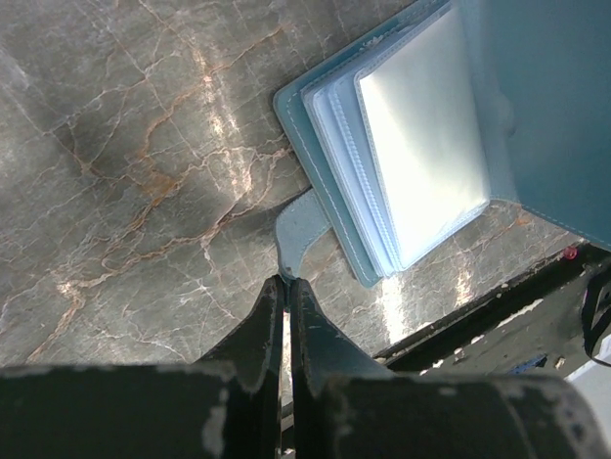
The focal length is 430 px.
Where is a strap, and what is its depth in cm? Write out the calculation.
Pixel: (303, 224)
Opposite edges: (278, 262), (318, 199)
Apparent size = √((318 - 278)² + (262 - 199)²) = 75 px
True size ≈ 3.1 cm
Depth = focal length · true size / apparent size = 430 · 3.1 / 75 = 17.8 cm
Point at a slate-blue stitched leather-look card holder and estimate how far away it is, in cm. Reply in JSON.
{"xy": [493, 100], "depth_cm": 17.5}
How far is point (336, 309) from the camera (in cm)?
20.8
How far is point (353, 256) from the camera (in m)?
0.193
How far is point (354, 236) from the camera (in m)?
0.185
